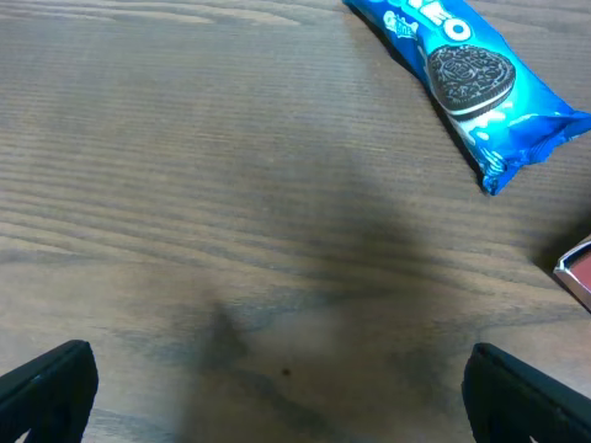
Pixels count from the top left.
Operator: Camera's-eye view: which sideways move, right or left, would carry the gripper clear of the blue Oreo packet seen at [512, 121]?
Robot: Left
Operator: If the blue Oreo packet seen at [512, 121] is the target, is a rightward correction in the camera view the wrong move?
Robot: No
